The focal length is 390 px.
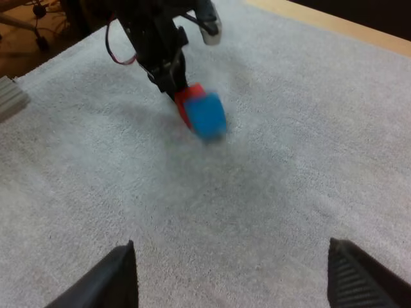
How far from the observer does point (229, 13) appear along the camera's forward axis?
71.4cm

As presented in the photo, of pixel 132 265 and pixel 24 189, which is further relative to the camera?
pixel 24 189

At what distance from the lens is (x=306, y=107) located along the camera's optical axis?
0.538 m

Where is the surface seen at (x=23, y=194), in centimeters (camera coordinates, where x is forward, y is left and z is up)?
(50.7, 24.0, -4.5)

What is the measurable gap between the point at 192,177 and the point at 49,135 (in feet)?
0.768

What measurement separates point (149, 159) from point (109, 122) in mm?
103

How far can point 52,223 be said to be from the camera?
18.58 inches

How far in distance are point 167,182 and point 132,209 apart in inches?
2.12

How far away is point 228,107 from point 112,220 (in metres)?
0.226

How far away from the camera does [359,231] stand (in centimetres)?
41.4

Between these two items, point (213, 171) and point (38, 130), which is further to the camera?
point (38, 130)

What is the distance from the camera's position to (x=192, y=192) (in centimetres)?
47.5

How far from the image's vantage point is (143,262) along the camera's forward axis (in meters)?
0.425

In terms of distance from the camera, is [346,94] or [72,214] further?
[346,94]

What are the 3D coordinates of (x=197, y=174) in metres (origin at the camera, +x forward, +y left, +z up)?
(0.492, 0.016, -0.019)

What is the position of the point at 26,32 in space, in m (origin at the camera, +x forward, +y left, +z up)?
(2.173, 1.012, 0.702)

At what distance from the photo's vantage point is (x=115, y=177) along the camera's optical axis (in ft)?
1.661

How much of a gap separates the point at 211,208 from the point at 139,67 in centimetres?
30.6

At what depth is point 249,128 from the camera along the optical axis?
1.734 feet

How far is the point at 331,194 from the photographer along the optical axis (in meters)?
0.448

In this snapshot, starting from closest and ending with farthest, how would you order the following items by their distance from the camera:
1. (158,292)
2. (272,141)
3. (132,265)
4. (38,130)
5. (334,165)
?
(132,265) < (158,292) < (334,165) < (272,141) < (38,130)

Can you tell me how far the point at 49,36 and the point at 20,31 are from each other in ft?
0.704

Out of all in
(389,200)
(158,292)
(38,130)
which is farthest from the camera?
(38,130)
